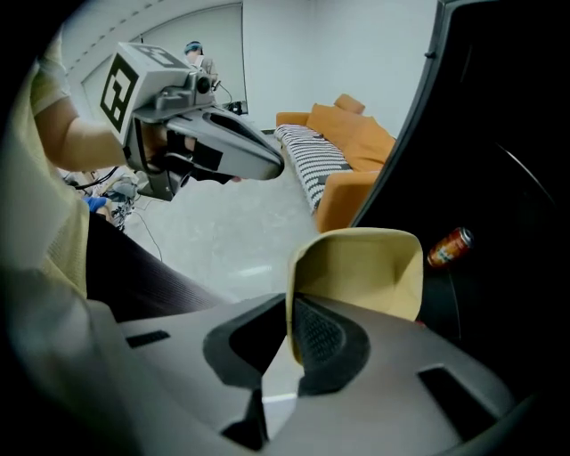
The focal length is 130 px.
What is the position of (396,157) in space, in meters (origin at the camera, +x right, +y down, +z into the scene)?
(0.168, -0.110, 0.160)

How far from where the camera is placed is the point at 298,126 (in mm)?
1476

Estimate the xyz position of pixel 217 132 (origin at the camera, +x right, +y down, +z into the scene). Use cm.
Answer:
(-5.6, -7.7, 8.7)

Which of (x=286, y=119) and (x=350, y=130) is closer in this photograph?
(x=350, y=130)

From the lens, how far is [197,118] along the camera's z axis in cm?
8.4

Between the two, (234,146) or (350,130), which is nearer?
(234,146)

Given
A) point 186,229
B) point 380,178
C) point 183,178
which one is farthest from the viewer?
point 186,229

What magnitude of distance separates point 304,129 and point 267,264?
1.564 meters

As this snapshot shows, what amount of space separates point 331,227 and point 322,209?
0.517ft

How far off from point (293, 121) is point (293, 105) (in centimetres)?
77.6

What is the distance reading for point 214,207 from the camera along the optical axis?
3.758ft

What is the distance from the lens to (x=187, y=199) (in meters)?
1.210

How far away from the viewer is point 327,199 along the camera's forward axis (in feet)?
1.986

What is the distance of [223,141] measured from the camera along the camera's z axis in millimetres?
87

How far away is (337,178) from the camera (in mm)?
531

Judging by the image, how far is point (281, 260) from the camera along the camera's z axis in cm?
87.2

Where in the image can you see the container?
(374, 268)

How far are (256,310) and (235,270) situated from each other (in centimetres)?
84.3
